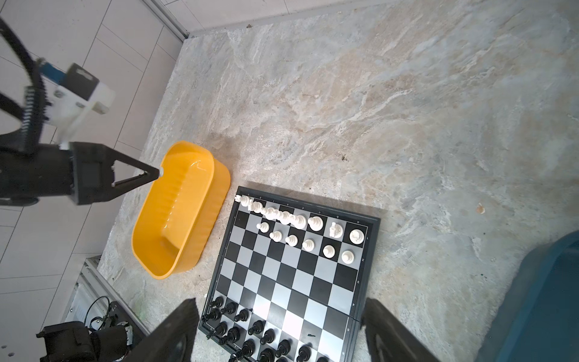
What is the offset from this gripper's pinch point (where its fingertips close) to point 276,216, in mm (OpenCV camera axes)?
(-4, -20, 207)

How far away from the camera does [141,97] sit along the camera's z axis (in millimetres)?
642

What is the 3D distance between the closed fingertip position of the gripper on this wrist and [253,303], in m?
0.259

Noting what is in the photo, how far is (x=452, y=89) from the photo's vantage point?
0.282 metres

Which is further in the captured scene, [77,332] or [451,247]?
[77,332]

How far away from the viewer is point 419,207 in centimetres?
27.1

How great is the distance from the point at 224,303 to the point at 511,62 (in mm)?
521

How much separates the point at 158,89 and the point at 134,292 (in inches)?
22.90

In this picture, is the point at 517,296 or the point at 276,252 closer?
the point at 517,296

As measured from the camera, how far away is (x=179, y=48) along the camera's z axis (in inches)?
27.35

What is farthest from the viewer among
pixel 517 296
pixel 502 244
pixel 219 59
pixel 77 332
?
pixel 219 59

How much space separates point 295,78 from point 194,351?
20.88 inches

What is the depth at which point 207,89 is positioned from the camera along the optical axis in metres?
0.535

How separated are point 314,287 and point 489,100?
325 millimetres

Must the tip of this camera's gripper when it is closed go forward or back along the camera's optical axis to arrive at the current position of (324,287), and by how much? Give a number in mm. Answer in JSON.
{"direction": "forward", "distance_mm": 188}

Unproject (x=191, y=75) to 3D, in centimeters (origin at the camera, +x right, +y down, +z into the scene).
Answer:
(-25.4, -32.4, 58.5)

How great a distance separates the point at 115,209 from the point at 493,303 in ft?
2.898

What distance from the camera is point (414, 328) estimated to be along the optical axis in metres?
0.246

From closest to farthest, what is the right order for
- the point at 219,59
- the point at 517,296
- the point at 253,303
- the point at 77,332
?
1. the point at 517,296
2. the point at 253,303
3. the point at 77,332
4. the point at 219,59

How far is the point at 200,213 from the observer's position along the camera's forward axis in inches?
14.70

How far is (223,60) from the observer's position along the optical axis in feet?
1.748

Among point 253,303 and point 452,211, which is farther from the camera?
point 253,303

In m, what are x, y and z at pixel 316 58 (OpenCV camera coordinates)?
(0.073, -0.252, 0.399)

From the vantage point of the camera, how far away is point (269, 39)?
47.1cm

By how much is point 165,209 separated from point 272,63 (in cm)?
40.0

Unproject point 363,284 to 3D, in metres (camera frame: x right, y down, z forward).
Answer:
(0.109, 0.109, 0.262)

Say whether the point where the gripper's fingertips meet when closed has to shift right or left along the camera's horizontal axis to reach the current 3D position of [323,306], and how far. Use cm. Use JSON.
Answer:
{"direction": "right", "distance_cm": 6.2}
